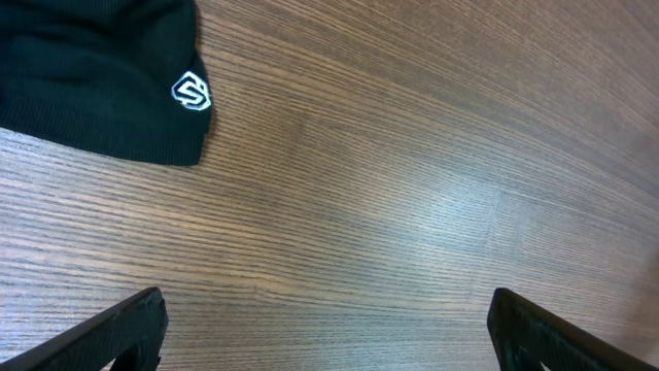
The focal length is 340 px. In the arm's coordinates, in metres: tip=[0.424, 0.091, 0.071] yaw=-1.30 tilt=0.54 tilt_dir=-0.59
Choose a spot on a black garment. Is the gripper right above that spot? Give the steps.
Black garment: at (104, 81)
Where the gripper would land: (259, 234)
Gap right in the image ~ -0.063 m
Gap up in the image ~ 0.069 m
Image right, in the arm's axes = (cos(yaw), sin(yaw)) = (cos(-1.30), sin(-1.30)) = (0.267, -0.964)
Image up, in the arm's axes = (-sin(yaw), cos(yaw)) = (0.964, 0.267)
Move = gap right * image right + gap up * image up = -0.063 * (0.267, -0.964) + 0.069 * (0.964, 0.267) = (0.050, 0.079) m
Goal = tip + move = (0.424, 0.091) + (0.050, 0.079) = (0.474, 0.170) m
Length of the move = sqrt(0.050**2 + 0.079**2) = 0.093 m
Lined up (within 0.02 m)? 0.093 >= 0.02, so no
